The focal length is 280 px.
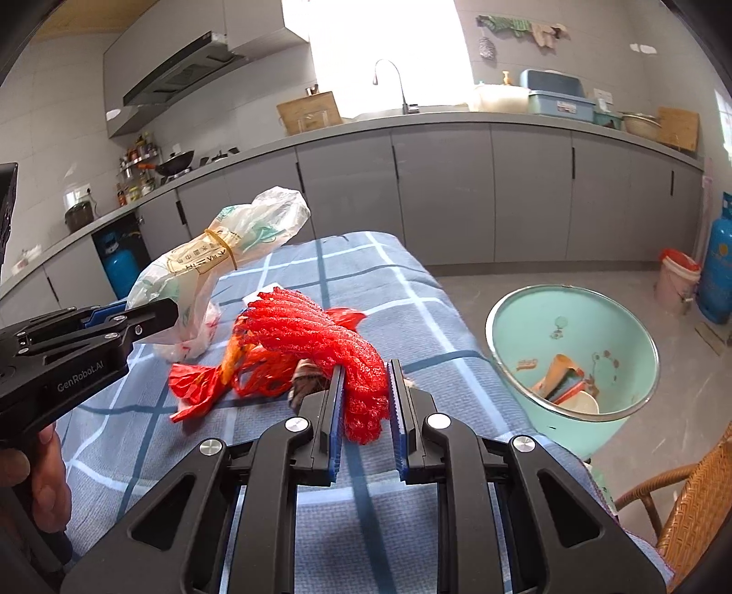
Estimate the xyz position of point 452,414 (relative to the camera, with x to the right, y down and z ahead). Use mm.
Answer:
(67, 85, 191)

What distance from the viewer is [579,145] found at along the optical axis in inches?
32.79

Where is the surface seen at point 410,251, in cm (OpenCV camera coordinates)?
(22.6, -22.9, 129.7)

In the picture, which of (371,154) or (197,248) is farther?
(371,154)

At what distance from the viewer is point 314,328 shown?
0.451ft

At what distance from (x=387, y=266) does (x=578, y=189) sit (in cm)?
118.5

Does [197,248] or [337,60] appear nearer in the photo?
[197,248]

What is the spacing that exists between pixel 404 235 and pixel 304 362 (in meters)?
1.13

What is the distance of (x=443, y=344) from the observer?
260 mm

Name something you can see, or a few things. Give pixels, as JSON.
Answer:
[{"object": "blue gas cylinder", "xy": [720, 270]}, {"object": "pink bucket", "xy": [676, 278]}, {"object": "red foam net", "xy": [329, 338]}]

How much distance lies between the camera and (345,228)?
50.79 inches

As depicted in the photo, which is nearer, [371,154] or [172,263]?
[172,263]

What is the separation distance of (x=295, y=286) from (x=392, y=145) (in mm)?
907

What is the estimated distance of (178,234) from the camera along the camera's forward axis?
1.45 metres

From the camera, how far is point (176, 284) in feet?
0.47

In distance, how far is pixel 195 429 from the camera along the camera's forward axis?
0.21 metres

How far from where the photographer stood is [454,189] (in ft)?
3.61

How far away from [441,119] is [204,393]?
3.853 ft
